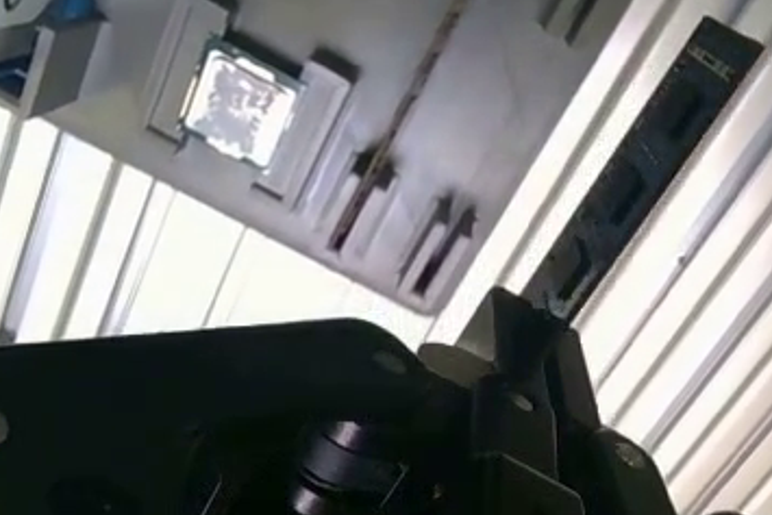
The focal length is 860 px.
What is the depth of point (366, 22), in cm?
30.3
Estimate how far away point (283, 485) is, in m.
0.10
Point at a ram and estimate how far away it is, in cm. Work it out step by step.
Pixel: (657, 142)
Edges: (548, 304), (735, 31)
Apparent size = √((735 - 548)² + (304 - 31)²) = 331 px
True size ≈ 5.3 cm
Depth = focal length × true size / apparent size = 860 × 5.3 / 331 = 13.8 cm
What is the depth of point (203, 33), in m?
0.30
